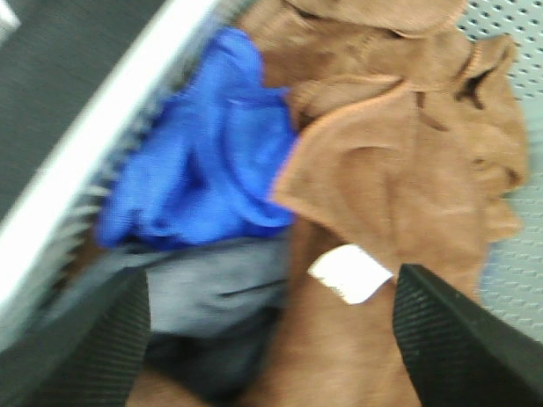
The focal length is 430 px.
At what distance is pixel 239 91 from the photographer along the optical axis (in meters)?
0.229

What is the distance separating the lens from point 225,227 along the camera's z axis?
0.236m

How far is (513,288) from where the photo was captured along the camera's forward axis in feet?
0.959

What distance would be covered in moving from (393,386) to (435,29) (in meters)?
0.205

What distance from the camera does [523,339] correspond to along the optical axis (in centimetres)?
8.3

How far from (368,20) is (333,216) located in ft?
0.431

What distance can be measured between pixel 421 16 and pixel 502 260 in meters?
0.176

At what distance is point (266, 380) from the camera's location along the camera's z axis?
209mm

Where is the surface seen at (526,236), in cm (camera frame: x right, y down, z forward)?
(17.5, 2.2, 30.2)

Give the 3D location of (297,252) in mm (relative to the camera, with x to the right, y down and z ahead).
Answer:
(14, 26, 233)

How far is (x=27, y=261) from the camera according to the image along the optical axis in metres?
0.136

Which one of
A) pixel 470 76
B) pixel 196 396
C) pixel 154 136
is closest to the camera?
pixel 196 396

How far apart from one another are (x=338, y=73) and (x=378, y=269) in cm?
12.9

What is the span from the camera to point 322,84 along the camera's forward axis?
224 mm

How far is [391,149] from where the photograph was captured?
23.2 cm

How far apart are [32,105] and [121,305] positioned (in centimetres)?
21.9

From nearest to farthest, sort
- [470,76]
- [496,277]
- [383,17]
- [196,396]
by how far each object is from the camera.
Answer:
[196,396] < [383,17] < [470,76] < [496,277]

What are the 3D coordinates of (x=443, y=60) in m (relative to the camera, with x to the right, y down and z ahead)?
(0.114, -0.095, 0.285)

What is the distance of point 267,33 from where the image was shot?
257 mm

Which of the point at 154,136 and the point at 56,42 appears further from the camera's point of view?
the point at 56,42

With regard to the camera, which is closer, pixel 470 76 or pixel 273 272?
pixel 273 272

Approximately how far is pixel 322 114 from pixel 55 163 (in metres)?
0.130

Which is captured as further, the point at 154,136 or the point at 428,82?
the point at 428,82
